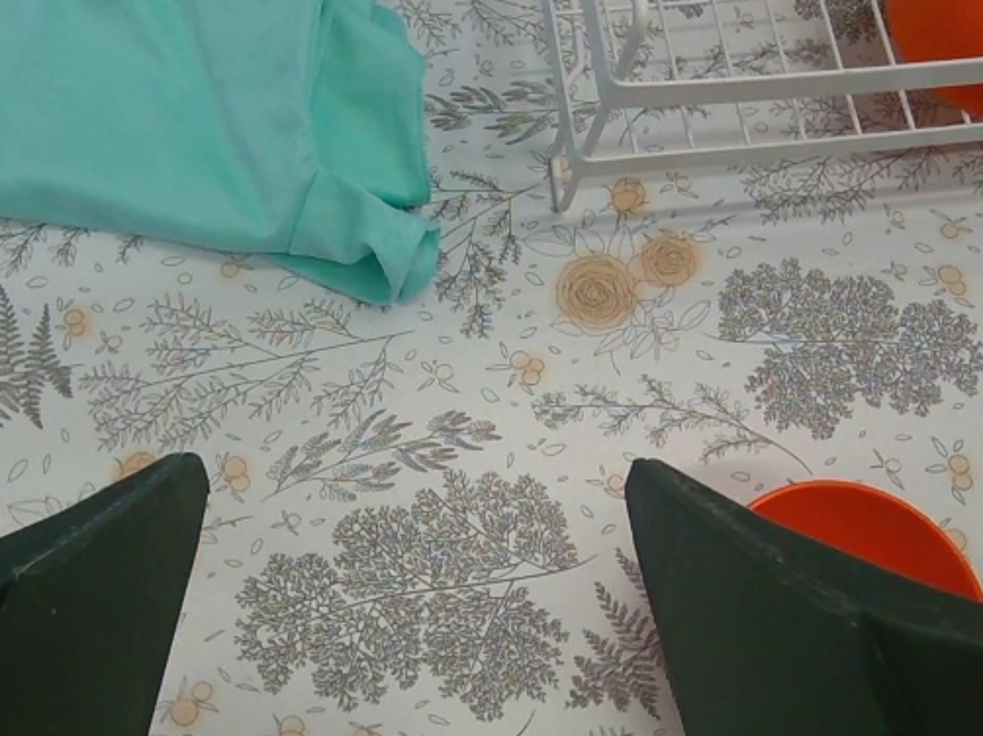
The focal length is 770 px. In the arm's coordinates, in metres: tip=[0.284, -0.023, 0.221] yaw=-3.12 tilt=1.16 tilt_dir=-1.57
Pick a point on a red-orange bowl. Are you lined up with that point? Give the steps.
Red-orange bowl: pixel (864, 521)
Spot straight below the gripper: (403, 548)
Error right in the image ≈ 0.186 m
Error up in the image ≈ 0.007 m
Image right, in the arm's axes = (cos(yaw), sin(yaw)) = (cos(-3.12), sin(-3.12)) = (-1.000, -0.022)
Image up, in the arm's axes = (-sin(yaw), cos(yaw)) = (0.022, -1.000)
Move = error right · image right + error up · image up = 0.186 · (-1.000, -0.022) + 0.007 · (0.022, -1.000) = (-0.186, -0.011) m
Target = tip + move = (0.284, -0.023) + (-0.186, -0.011) = (0.098, -0.034) m
Distance to move = √((-0.186)² + (-0.011)²) = 0.186 m
Lined up (within 0.02 m)? 0.186 ≥ 0.02, so no
